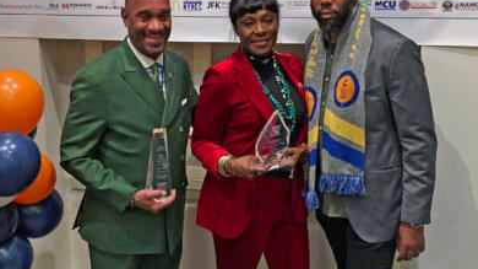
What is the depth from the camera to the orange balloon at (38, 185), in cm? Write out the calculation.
Edges: (47, 157), (18, 204)
Actual span across the view ≈ 18.2 cm
Span in pixels = √((47 − 18)² + (204 − 157)²) = 55 px
Focal length ≈ 610 px
Distance = focal length × actual span ÷ span in pixels = 610 × 18.2 ÷ 55 = 201.9 cm
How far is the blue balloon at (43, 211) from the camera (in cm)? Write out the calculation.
Edges: (57, 191), (23, 235)
Actual span across the view ≈ 18.5 cm
Span in pixels = √((57 − 23)² + (235 − 191)²) = 56 px
Distance = focal length × actual span ÷ span in pixels = 610 × 18.5 ÷ 56 = 201.5 cm
